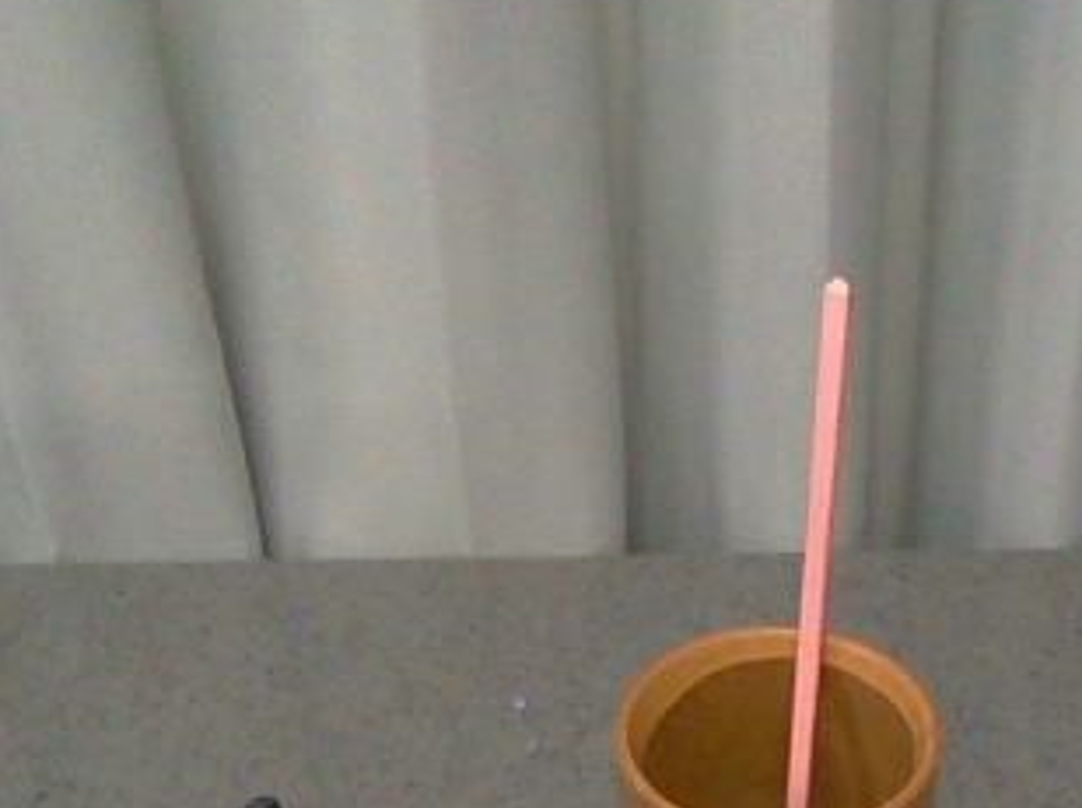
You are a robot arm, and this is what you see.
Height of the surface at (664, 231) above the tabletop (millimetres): 142
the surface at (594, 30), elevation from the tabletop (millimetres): 231
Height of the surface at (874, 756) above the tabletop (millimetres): 105
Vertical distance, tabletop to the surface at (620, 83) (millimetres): 207
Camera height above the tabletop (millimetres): 347
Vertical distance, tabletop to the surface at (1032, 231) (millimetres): 145
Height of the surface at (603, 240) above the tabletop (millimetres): 145
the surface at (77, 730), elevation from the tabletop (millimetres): 0
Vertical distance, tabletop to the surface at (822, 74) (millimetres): 217
